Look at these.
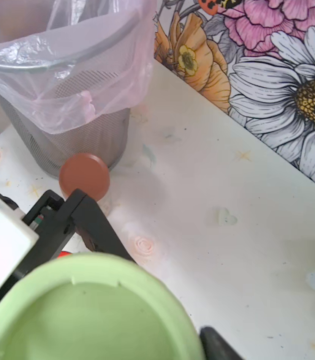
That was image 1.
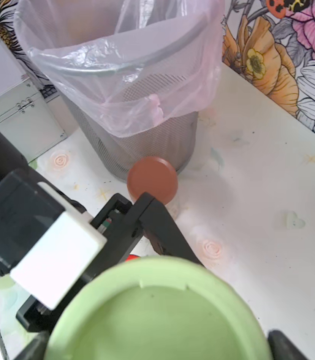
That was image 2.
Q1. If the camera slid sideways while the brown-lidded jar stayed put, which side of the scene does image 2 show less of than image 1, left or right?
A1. Right

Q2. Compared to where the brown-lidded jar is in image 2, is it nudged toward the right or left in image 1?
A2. Left

